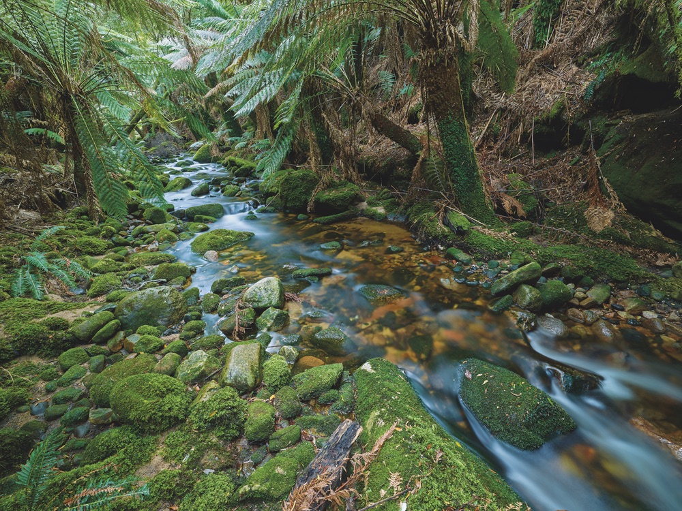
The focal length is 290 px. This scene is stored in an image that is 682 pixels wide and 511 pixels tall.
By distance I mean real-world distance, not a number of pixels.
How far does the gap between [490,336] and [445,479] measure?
1783mm

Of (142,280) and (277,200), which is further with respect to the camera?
(277,200)

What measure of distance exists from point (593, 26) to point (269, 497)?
7470 millimetres

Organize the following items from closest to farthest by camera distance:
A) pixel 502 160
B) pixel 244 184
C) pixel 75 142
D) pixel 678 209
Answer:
pixel 75 142, pixel 678 209, pixel 502 160, pixel 244 184

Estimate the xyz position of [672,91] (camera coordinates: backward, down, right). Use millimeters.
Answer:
(-3072, -1758, 3548)

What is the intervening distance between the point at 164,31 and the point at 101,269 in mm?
3151

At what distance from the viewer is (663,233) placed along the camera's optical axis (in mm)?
3082

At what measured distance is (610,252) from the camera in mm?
3145

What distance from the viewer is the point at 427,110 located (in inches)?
153

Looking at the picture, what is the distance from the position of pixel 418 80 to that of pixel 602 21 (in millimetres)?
3410

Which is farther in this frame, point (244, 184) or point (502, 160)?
point (244, 184)

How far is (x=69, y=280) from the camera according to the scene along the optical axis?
299 cm

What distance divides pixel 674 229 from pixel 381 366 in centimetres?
340

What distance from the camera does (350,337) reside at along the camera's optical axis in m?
2.94

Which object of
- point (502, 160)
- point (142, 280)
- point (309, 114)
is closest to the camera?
point (142, 280)

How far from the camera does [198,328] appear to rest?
2916 millimetres

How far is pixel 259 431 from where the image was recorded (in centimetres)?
180

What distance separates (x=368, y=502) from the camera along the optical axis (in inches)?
51.8

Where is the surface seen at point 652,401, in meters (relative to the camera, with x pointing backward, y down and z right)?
(-2.15, 1.10, 2.34)

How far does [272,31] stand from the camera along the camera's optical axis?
3.06 metres

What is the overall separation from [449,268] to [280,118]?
176 inches

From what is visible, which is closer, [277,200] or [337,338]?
[337,338]

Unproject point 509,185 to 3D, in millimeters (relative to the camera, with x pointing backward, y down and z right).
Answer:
(-4352, -1061, 2552)
